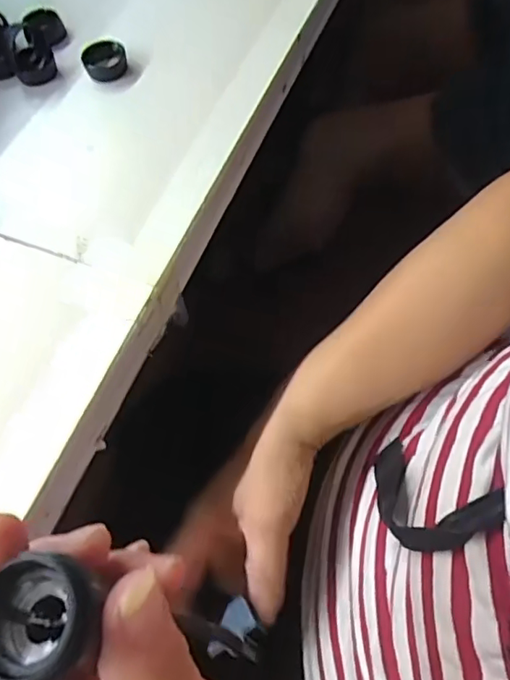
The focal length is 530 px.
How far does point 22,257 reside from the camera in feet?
0.983

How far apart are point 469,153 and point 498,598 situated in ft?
2.023

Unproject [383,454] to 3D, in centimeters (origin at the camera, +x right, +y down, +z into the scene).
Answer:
(8.0, 7.1, 33.1)

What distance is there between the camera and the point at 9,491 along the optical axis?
0.283 m

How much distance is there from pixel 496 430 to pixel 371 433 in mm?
108

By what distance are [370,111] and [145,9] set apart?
31.8 cm

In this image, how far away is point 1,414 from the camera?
292 mm

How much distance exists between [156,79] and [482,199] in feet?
1.623

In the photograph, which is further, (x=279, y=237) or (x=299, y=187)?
(x=279, y=237)

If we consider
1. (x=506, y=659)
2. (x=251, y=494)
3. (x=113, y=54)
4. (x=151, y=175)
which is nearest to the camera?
(x=506, y=659)

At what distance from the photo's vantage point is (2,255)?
11.59 inches

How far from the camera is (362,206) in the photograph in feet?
2.487

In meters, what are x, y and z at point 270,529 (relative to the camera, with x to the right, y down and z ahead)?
(0.009, 0.103, 0.286)

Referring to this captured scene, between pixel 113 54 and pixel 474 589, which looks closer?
pixel 474 589

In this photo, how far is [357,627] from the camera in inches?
11.46

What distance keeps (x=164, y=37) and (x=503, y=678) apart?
0.670 meters

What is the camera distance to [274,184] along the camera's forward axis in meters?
0.855

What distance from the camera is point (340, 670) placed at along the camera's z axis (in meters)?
0.298

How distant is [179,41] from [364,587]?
0.618 meters

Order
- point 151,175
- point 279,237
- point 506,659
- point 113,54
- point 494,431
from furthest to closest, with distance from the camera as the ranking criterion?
1. point 279,237
2. point 151,175
3. point 113,54
4. point 494,431
5. point 506,659

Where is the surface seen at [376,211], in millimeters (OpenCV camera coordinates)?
(174, -184, 761)

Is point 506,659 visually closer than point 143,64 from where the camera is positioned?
Yes

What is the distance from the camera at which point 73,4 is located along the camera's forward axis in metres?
0.578
